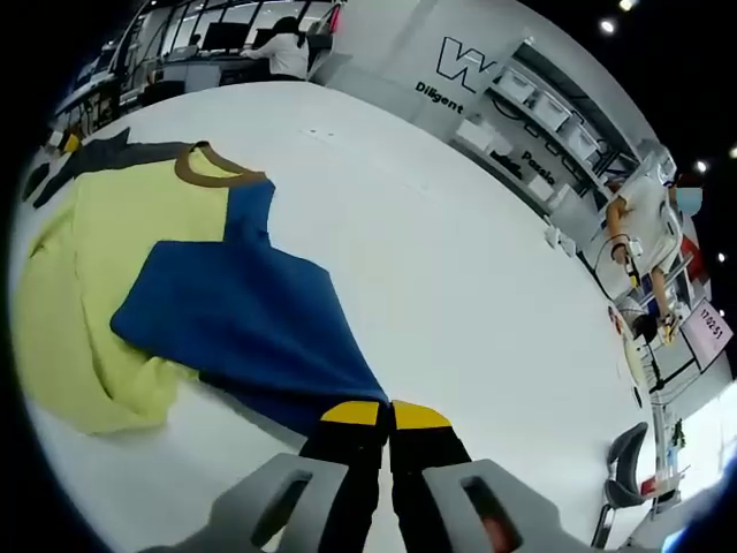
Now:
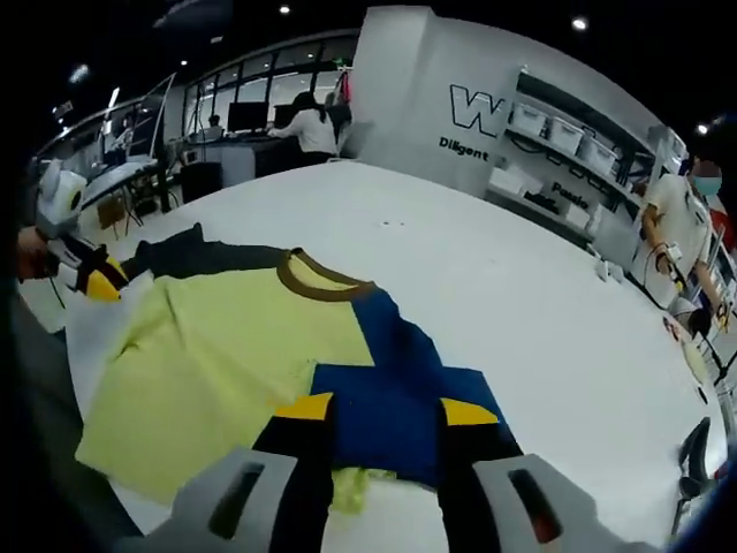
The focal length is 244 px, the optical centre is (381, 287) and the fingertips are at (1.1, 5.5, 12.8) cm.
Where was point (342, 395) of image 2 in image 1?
[162, 269]
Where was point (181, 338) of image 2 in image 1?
[72, 230]
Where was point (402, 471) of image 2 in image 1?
[207, 371]
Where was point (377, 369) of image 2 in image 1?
[219, 245]
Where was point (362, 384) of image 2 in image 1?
[197, 262]
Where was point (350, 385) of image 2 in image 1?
[180, 260]
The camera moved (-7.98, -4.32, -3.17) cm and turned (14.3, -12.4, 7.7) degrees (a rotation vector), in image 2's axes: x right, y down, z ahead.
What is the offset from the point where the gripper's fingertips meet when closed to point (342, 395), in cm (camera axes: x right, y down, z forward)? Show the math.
Same point in image 1: (162, 269)
Lens distortion: too large to triangulate
Depth ≈ 17.8 cm
Right of the camera ≈ -3.1 cm
Down from the camera ≈ 8.5 cm
Offset = (right, down, depth) − fingertips = (-3.1, 8.5, 17.8) − (1.1, 5.5, 12.8) = (-4.2, 3.0, 5.0) cm
If I closed now, would that point be between the fingertips? no
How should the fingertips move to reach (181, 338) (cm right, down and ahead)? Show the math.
Same point in image 1: (72, 230)
Lens distortion: too large to triangulate
Depth ≈ 18.4 cm
Right of the camera ≈ -20.6 cm
Down from the camera ≈ 5.2 cm
Offset = (right, down, depth) − fingertips = (-20.6, 5.2, 18.4) − (1.1, 5.5, 12.8) = (-21.7, -0.3, 5.6) cm
If I closed now, would that point be between the fingertips? no
